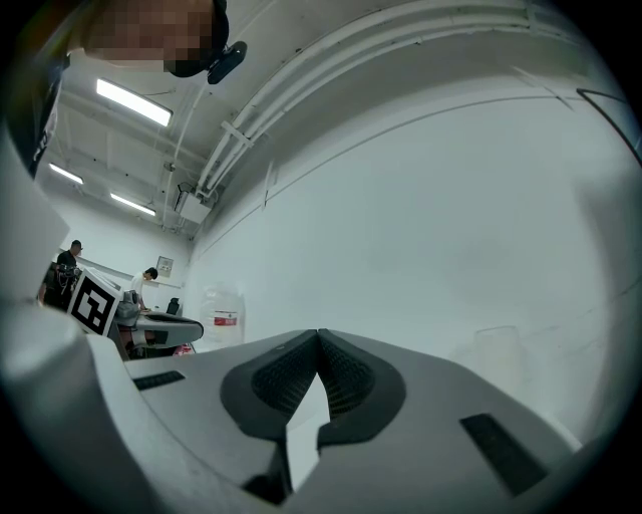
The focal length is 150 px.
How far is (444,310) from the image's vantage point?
1.260 ft

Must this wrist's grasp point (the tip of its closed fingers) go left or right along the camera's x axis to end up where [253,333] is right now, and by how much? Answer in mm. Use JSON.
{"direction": "left", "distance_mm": 440}

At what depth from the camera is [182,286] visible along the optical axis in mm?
3814

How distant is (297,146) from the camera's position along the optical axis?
143.7 cm

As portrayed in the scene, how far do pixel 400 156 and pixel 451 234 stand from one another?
49.0cm

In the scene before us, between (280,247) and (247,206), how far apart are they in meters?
1.080

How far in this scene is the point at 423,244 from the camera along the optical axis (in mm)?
487

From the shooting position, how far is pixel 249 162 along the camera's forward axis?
2.400 metres

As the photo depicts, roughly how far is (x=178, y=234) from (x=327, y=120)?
5.530 metres

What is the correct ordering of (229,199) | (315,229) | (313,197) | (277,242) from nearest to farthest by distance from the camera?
(315,229) → (313,197) → (277,242) → (229,199)

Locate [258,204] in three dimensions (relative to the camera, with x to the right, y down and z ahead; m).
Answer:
(-0.628, -0.522, 1.474)

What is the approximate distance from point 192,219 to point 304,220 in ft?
11.602

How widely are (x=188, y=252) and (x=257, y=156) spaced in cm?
416.5

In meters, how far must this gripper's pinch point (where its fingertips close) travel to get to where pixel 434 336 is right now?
0.508

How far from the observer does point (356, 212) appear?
0.714 metres

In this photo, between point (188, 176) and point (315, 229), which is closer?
point (315, 229)

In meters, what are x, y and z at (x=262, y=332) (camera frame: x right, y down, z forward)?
(-0.356, 0.495, 0.864)

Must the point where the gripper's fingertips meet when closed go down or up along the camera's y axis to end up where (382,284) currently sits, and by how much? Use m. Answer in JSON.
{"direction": "down", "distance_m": 0.061}

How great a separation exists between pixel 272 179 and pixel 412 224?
4.850ft

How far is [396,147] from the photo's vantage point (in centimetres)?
67.6

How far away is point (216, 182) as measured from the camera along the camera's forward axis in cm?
190.4

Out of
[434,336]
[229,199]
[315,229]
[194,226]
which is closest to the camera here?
[434,336]

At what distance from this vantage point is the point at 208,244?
8.246 feet

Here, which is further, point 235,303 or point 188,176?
point 188,176

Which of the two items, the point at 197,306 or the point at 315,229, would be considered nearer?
the point at 315,229

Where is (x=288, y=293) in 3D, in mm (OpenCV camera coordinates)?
(-170, 220, 826)

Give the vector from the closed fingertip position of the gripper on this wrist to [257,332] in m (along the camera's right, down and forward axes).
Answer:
(-0.398, 0.465, 0.790)
